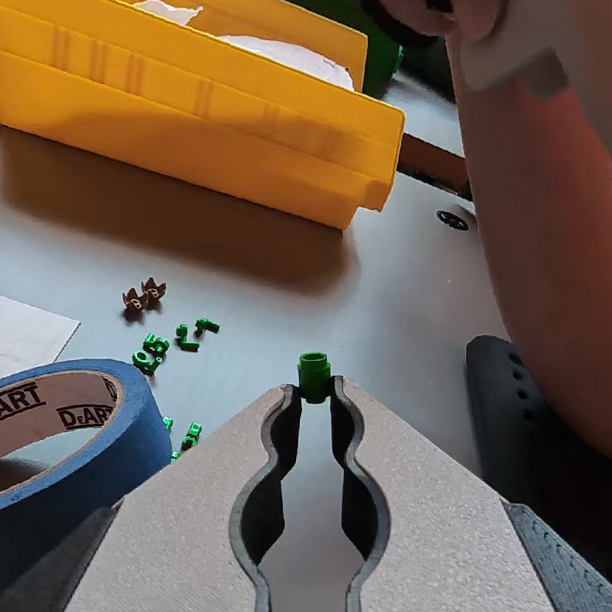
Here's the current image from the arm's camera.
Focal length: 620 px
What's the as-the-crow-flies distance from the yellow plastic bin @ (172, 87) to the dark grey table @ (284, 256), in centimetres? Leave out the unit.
13.2

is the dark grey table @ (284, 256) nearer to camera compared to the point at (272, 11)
yes

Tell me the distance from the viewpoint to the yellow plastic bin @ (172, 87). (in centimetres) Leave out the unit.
46.8

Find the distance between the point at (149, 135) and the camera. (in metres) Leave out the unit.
0.488

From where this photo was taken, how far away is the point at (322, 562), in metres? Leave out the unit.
0.253

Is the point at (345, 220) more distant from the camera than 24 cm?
yes

